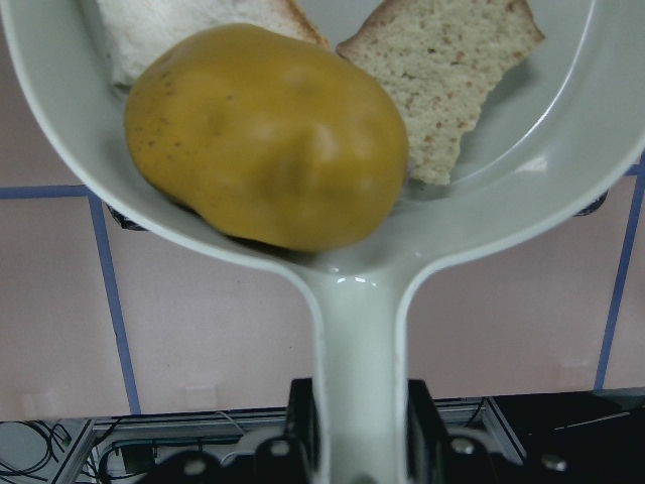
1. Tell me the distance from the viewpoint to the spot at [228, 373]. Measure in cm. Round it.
Estimated at 46 centimetres.
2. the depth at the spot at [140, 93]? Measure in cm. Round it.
About 16 centimetres from the camera.
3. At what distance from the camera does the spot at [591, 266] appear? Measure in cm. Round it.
Roughly 45 centimetres from the viewpoint.
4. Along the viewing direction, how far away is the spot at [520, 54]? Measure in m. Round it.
Close to 0.19 metres.
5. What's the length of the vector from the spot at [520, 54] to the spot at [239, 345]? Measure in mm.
It's about 355 millimetres.
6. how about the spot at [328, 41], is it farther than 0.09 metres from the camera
Yes.
